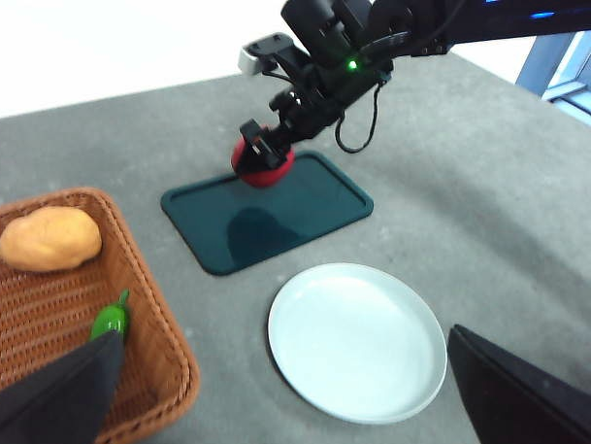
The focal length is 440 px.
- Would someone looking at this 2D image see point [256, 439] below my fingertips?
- Yes.
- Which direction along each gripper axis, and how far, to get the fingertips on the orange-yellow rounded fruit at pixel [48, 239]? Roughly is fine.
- Measured from the fingertips in gripper coordinates, the orange-yellow rounded fruit at pixel [48, 239] lies 0.24 meters left, 0.09 meters down and 0.30 meters forward.
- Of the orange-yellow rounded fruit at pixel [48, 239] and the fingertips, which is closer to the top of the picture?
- The orange-yellow rounded fruit at pixel [48, 239] is nearer the top of the picture than the fingertips.
